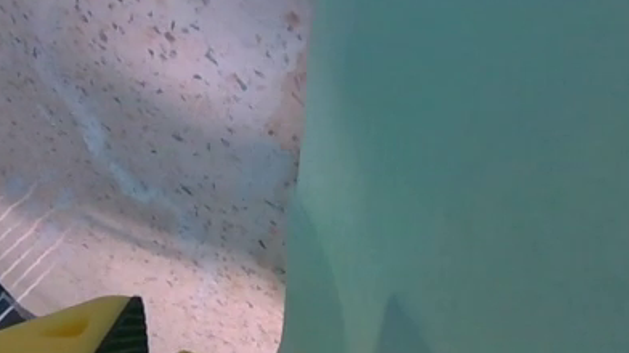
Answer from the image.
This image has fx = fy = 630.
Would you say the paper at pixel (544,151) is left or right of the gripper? The paper at pixel (544,151)? right.
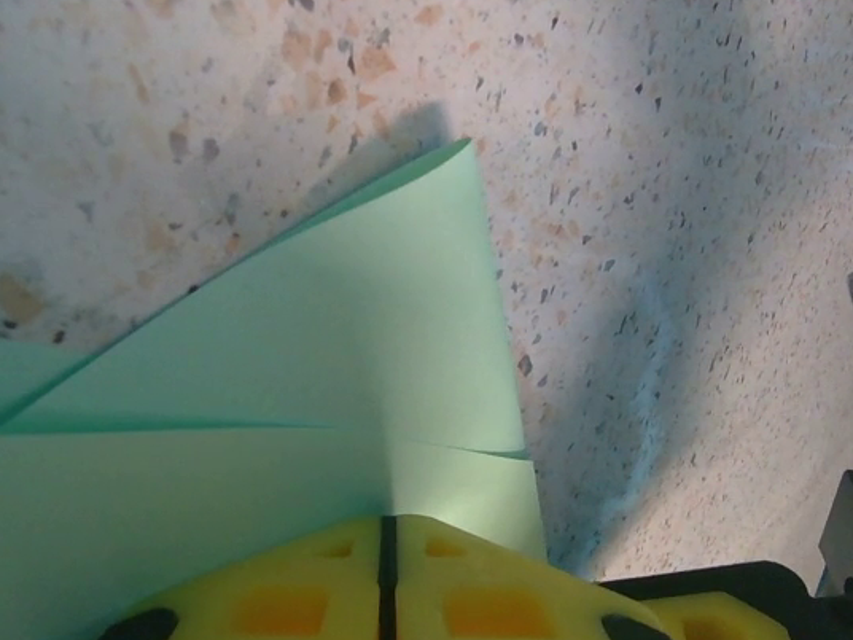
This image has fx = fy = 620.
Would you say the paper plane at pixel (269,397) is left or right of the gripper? The paper plane at pixel (269,397)? left.
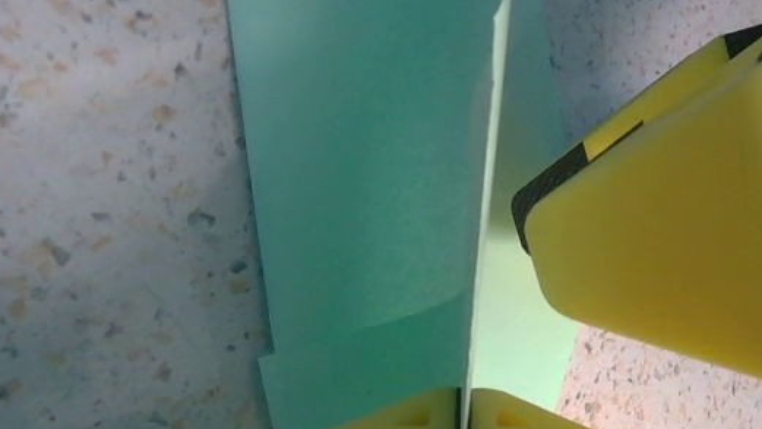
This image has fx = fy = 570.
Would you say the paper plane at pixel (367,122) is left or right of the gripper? The paper plane at pixel (367,122)? left.
